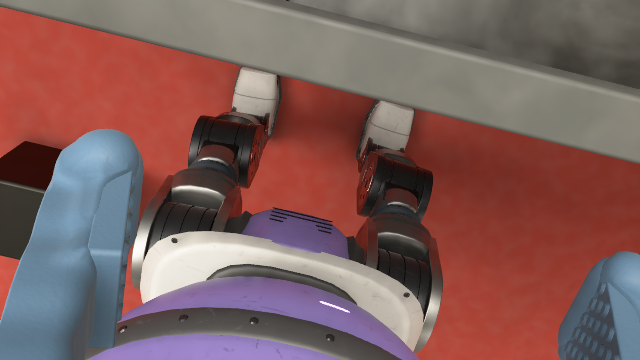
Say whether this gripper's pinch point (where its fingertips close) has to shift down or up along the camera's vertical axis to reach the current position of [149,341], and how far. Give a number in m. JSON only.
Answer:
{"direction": "down", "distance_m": 0.120}

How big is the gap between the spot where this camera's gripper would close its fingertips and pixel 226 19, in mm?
318

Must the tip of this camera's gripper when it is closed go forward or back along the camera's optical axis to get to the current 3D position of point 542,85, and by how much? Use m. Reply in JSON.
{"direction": "forward", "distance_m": 0.285}

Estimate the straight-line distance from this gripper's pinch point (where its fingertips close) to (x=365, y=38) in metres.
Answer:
0.303

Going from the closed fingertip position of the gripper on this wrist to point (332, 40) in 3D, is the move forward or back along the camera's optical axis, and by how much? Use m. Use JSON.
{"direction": "forward", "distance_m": 0.281}

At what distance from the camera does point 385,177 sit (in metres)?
1.058

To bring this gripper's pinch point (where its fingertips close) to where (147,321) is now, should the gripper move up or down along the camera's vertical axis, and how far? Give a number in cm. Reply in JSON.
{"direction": "down", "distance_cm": 10.8}

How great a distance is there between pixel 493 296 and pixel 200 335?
4.339 ft

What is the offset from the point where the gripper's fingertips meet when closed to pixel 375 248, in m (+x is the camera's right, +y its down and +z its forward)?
(0.075, 0.090, 0.748)

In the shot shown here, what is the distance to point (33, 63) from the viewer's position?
4.732 feet

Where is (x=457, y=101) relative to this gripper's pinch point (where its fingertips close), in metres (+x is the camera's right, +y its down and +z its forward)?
(0.092, -0.073, 0.294)

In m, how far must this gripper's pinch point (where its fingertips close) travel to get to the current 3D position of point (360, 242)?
0.817

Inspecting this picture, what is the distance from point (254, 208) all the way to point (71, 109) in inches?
21.07

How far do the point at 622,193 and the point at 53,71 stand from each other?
147.2 centimetres

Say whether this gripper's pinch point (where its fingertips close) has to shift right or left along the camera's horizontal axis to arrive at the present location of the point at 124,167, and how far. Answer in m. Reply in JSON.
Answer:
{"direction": "left", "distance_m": 0.049}

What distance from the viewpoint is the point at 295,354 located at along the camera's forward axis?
0.471m

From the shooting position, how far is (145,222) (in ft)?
2.745

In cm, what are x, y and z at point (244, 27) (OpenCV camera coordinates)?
(-5.4, -11.0, 41.6)

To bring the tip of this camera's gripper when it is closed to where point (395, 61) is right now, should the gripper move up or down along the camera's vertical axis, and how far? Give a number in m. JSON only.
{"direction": "up", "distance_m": 0.100}

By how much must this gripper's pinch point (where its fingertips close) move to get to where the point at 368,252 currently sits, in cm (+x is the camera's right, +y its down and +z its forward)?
(6.3, 9.4, 73.4)
